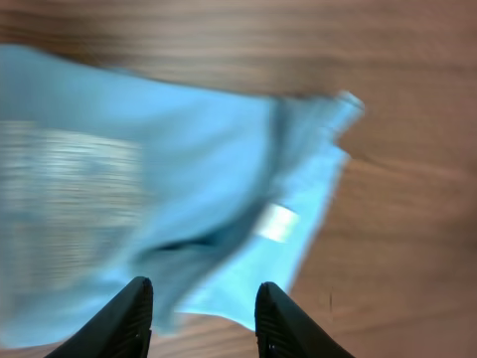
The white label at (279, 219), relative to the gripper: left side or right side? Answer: right
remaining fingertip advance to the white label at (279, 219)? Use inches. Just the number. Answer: 5.9
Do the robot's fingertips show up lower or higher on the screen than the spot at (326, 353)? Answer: higher
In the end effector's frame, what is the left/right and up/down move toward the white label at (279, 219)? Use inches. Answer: right by 2.3, down by 2.8
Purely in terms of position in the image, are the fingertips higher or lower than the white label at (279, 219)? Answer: lower
